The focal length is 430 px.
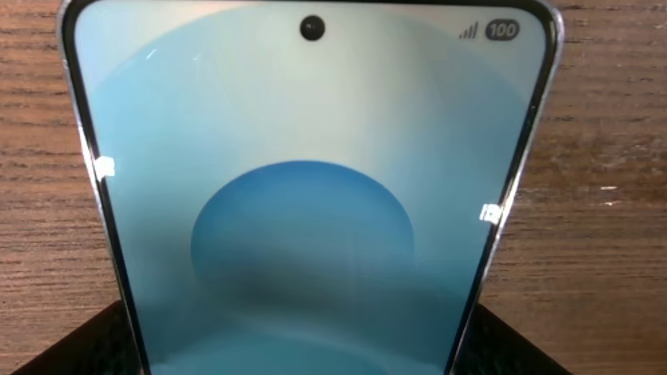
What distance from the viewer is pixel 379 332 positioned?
3.21 inches

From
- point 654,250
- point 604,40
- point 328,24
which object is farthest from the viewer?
point 654,250

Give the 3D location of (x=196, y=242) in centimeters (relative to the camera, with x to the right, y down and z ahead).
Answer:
(-2.2, 0.9, 6.8)

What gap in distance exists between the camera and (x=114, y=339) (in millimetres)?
83

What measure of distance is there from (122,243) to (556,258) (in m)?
0.10

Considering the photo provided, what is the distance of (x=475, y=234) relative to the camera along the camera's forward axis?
2.94 inches

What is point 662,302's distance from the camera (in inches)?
4.99

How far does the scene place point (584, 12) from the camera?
84 millimetres

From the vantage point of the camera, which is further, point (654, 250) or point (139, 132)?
point (654, 250)

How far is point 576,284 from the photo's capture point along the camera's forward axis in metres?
0.12

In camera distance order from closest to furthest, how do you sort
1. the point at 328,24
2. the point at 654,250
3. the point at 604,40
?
the point at 328,24 < the point at 604,40 < the point at 654,250

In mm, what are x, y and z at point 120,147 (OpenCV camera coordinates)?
(-31, -6, 60)

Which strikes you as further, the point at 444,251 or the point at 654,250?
the point at 654,250

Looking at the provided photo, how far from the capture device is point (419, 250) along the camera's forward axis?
0.07 metres

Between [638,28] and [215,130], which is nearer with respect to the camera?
[215,130]

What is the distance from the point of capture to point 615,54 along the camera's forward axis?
0.09 m

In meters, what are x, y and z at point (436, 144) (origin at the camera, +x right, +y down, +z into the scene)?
(0.015, -0.006, 0.066)

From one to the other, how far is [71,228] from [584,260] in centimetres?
12.4

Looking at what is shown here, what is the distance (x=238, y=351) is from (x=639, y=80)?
0.10m

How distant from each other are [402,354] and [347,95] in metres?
0.05

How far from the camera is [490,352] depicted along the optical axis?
0.08 metres

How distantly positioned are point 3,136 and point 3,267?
33 millimetres

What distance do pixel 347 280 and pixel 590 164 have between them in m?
0.06
